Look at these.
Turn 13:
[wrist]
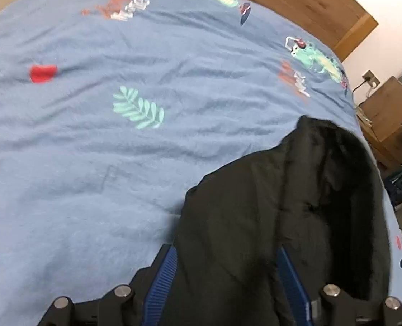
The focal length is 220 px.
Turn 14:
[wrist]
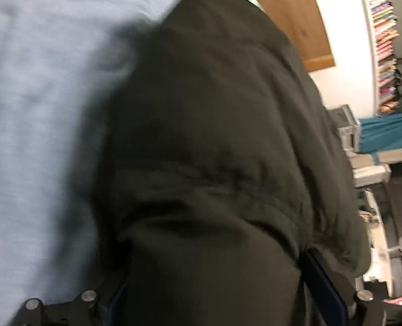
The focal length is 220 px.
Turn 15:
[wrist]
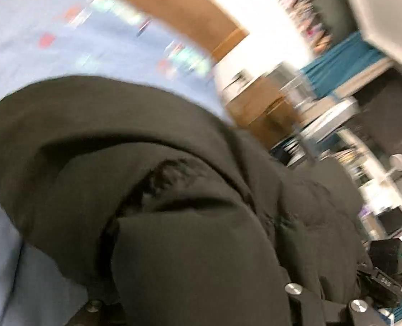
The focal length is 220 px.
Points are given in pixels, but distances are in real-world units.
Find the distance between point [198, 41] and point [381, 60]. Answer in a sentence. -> I get 199 centimetres.
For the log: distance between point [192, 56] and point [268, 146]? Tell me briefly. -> About 122 centimetres.
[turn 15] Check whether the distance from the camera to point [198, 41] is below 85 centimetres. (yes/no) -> no
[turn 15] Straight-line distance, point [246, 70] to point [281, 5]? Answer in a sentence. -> The distance is about 72 centimetres.
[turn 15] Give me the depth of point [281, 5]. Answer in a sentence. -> It's about 142 centimetres away.
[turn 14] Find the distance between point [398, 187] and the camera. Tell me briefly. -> Roughly 173 centimetres from the viewpoint.
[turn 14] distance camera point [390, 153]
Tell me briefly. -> Depth: 174 centimetres.
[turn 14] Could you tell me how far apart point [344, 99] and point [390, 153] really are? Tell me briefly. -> Just about 85 centimetres.
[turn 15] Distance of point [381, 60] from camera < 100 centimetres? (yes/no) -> no
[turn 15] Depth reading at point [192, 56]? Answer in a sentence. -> The depth is 123 centimetres.
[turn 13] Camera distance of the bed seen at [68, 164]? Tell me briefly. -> 19 centimetres or so.
